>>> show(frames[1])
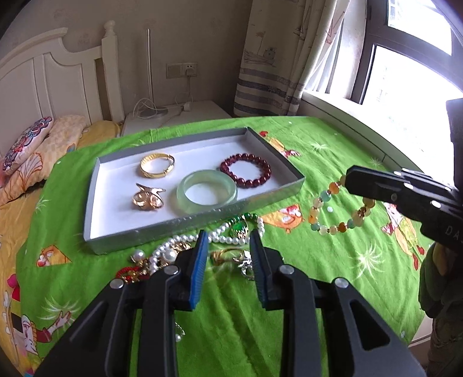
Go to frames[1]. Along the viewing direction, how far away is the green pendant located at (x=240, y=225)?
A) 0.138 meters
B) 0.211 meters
B
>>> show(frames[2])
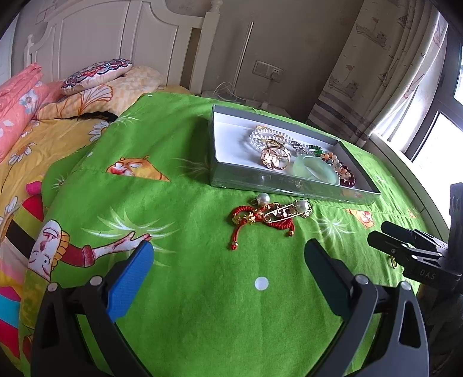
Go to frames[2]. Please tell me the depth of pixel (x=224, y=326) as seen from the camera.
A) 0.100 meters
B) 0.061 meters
A
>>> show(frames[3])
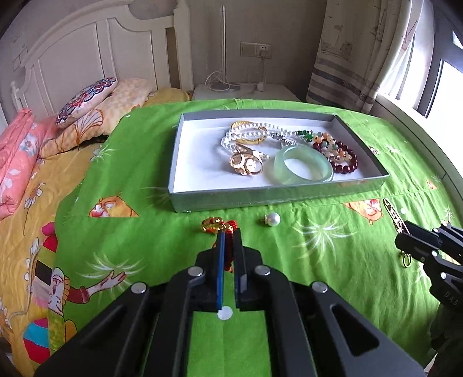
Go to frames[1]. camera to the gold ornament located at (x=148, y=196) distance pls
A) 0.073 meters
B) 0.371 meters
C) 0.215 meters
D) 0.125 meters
C
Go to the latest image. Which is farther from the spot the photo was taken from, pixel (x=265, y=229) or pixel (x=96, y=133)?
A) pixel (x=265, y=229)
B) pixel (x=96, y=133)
B
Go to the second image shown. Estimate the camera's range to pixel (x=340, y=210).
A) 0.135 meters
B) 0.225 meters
B
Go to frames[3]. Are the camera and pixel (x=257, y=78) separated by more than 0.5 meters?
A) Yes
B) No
A
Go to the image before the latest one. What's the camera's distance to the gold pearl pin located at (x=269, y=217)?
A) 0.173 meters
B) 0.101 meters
A
